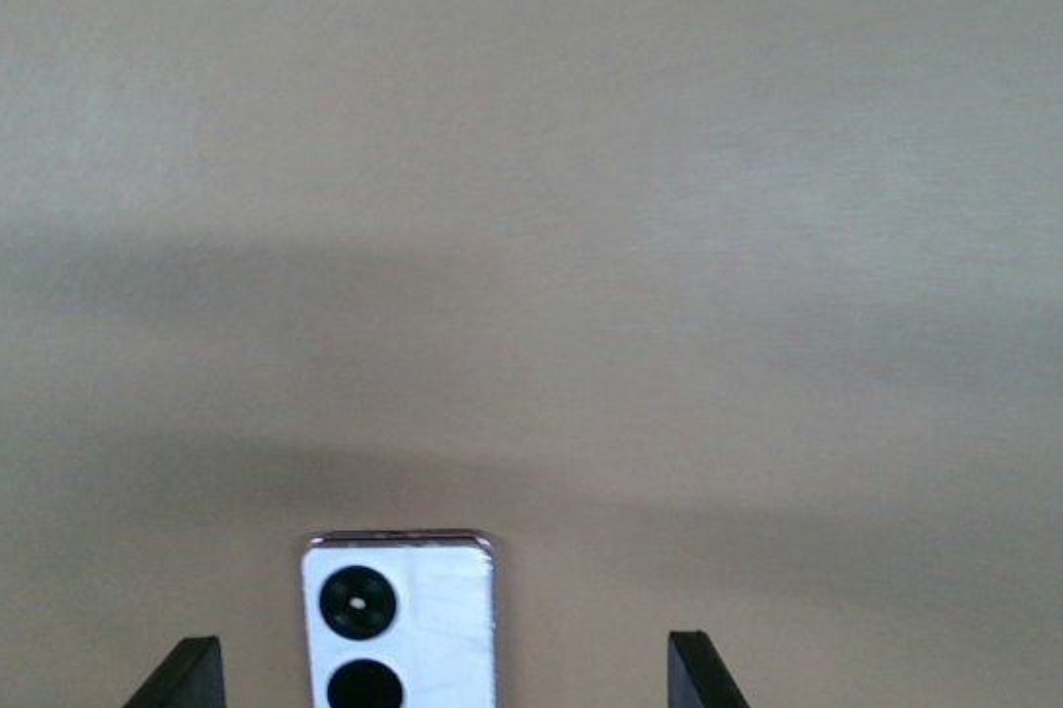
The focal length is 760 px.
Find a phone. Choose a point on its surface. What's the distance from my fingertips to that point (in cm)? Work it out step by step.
Where the fingertips would meet: at (446, 646), depth ≈ 16.4 cm
Phone: at (398, 601), depth ≈ 29.2 cm
Ahead = object depth - fingertip depth = 29.2 - 16.4 = 12.8 cm
Right of the fingertips ≈ -2.7 cm
Down from the fingertips ≈ 2.9 cm
Total distance = √(ahead² + right² + down²) = √(12.8² + (-2.7)² + 2.9²) = 13.4 cm
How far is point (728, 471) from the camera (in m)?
0.294
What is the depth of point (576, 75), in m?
0.272
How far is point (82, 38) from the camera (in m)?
0.278
